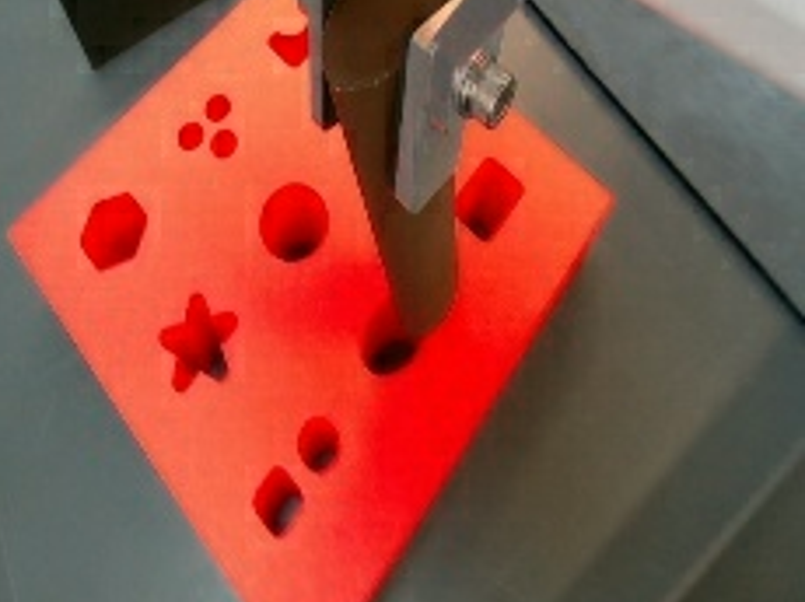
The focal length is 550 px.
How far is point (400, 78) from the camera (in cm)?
12.5
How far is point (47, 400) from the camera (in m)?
0.307
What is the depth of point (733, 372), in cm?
29.8
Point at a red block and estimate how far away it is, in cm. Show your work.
Pixel: (285, 407)
Edges: (65, 178), (471, 439)
Apparent size = sqrt((471 - 65)^2 + (439 - 178)^2) = 483 px
True size ≈ 23.6 cm
Depth = focal length * true size / apparent size = 550 * 23.6 / 483 = 26.9 cm
